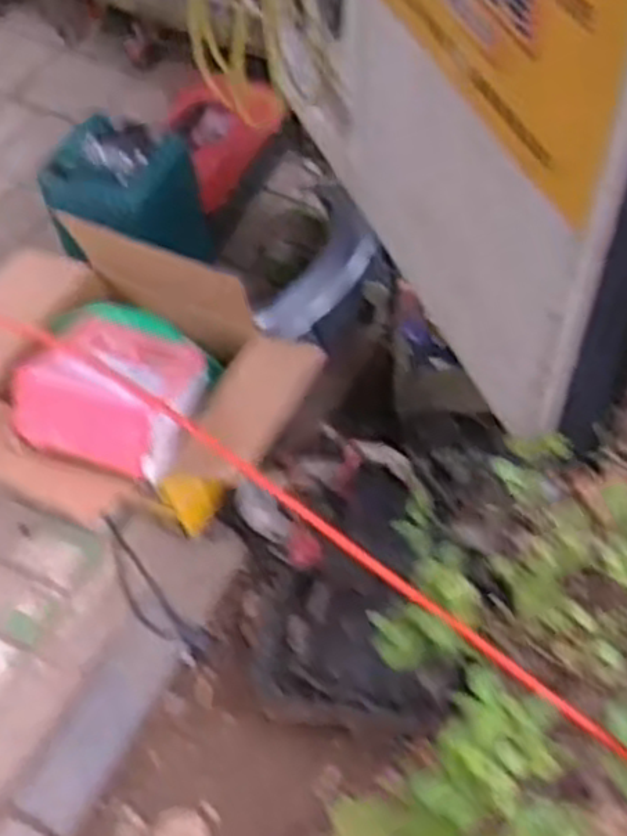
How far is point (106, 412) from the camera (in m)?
1.27
